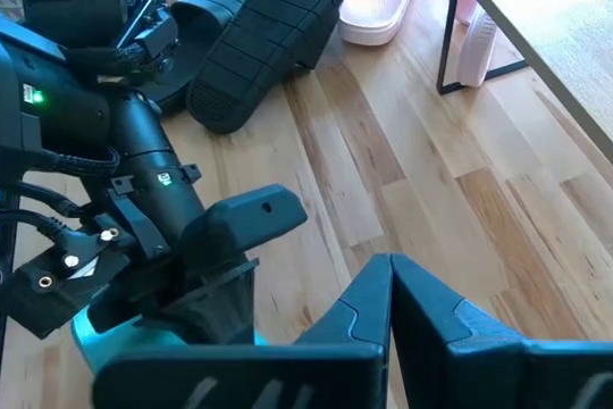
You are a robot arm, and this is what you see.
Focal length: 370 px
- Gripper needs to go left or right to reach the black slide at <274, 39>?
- left
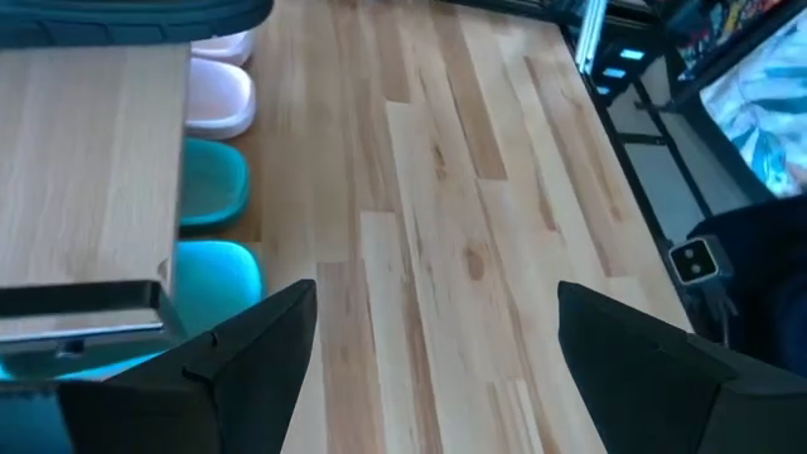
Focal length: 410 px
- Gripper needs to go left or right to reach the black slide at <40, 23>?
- left
